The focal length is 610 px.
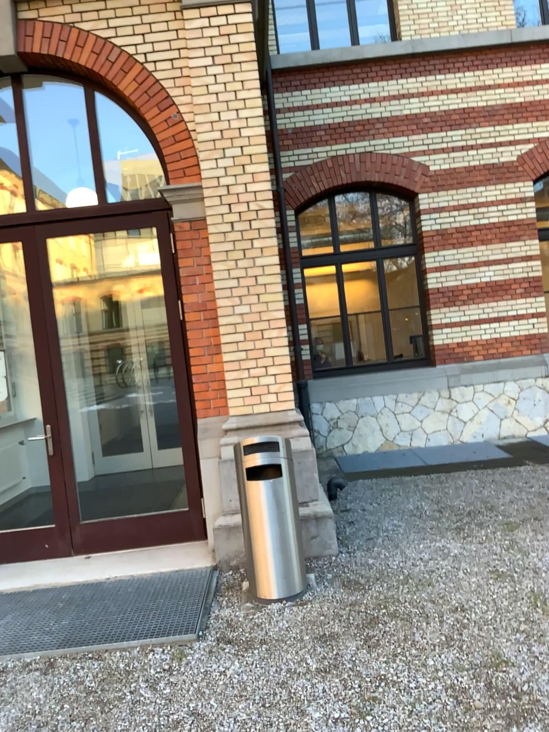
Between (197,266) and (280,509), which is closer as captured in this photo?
(280,509)

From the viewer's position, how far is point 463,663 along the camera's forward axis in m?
2.88

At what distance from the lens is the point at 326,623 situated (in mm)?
3424

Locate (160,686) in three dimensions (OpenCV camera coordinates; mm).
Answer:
(-552, 1601, 2980)

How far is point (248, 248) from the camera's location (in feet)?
15.2

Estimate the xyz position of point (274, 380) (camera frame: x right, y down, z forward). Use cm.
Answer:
(1, 17, 466)

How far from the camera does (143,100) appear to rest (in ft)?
15.7

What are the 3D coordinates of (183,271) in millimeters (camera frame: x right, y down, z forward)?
(-717, -686, 4855)

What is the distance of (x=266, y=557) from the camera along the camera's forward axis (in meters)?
3.80

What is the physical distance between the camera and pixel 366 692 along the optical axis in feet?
9.01

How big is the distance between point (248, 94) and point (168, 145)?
0.74 meters

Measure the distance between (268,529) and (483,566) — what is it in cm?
141

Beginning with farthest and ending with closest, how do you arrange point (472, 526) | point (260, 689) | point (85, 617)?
1. point (472, 526)
2. point (85, 617)
3. point (260, 689)

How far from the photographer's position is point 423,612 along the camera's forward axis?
342 cm

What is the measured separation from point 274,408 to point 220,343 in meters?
0.66

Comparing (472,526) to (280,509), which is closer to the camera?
(280,509)

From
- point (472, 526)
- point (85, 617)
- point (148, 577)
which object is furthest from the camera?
point (472, 526)

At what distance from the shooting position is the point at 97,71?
15.4 ft

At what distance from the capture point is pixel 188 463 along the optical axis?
5.00 meters

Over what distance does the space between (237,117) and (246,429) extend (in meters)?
2.35

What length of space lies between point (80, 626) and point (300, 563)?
140 cm

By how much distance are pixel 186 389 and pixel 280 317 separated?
0.97m

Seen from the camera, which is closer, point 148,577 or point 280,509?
point 280,509
